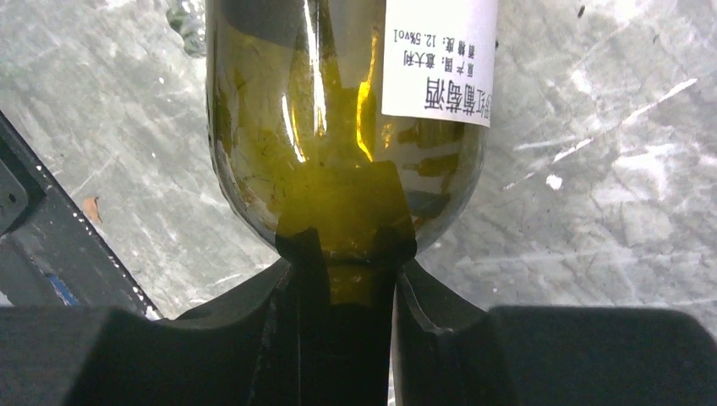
How far back from the lens is pixel (586, 85)?
15.0 cm

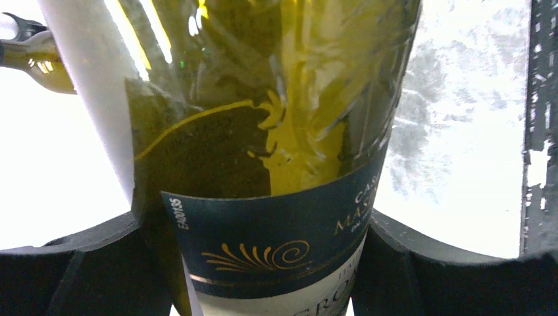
How far back from the lens is pixel (428, 114)?
27.5 cm

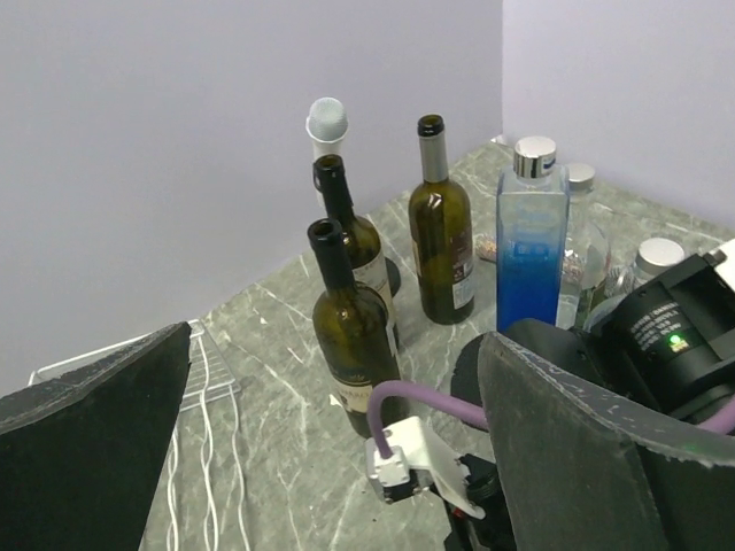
How far back from the lens is pixel (547, 133)?
96.2 cm

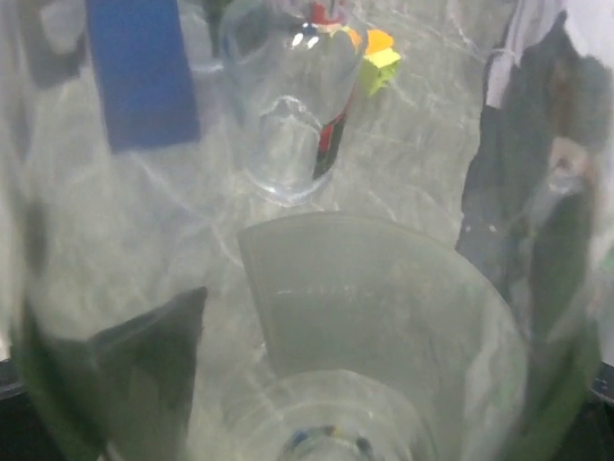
How far back from the lens is pixel (186, 80)?
20.8 cm

